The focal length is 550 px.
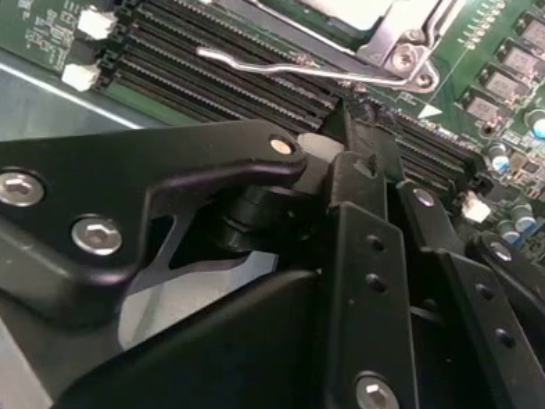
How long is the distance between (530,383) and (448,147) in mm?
136

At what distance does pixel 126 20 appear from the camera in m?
0.178

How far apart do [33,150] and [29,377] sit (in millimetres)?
32

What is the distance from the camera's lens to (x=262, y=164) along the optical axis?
0.103 metres

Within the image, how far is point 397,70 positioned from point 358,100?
0.113ft

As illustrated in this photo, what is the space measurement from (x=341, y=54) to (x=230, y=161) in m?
0.101

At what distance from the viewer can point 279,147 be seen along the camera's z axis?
0.362 feet

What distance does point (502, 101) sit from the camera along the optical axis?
0.188 meters

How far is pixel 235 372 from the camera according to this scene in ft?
0.225

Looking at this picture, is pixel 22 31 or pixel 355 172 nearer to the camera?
pixel 355 172

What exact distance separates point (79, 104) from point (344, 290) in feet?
0.507

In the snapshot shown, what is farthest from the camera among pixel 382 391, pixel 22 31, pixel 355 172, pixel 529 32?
pixel 22 31

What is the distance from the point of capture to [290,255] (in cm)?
11.2

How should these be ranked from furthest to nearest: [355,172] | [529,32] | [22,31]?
[22,31]
[529,32]
[355,172]

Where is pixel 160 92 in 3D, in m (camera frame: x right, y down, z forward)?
(-0.040, -0.041, 0.201)

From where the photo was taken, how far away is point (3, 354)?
7.0 cm

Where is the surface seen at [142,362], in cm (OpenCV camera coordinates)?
(-1.5, 1.8, 6.5)

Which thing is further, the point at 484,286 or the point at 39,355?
the point at 484,286

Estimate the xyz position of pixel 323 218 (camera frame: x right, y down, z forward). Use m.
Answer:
(0.010, 0.002, 0.102)

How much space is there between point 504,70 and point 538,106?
0.069 feet

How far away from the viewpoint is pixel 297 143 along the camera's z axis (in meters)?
0.115

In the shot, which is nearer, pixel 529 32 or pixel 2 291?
pixel 2 291

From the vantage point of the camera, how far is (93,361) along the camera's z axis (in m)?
0.069
